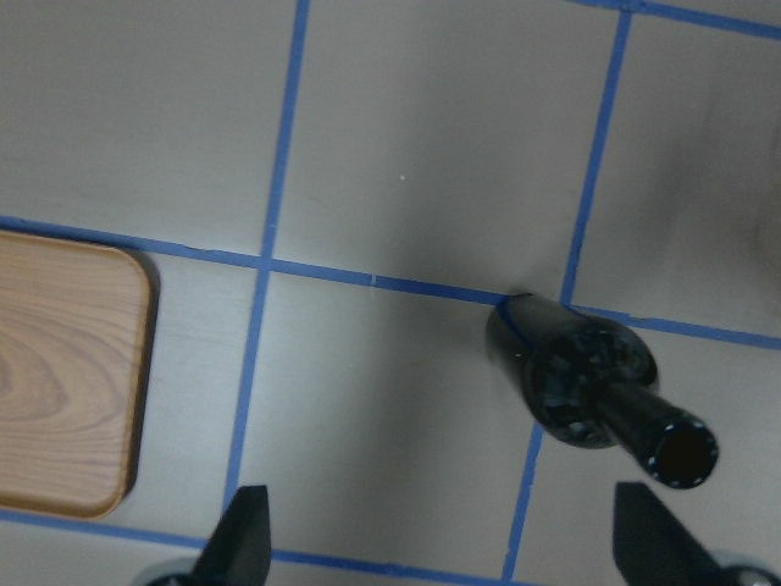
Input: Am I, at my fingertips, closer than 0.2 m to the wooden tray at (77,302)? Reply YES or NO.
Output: NO
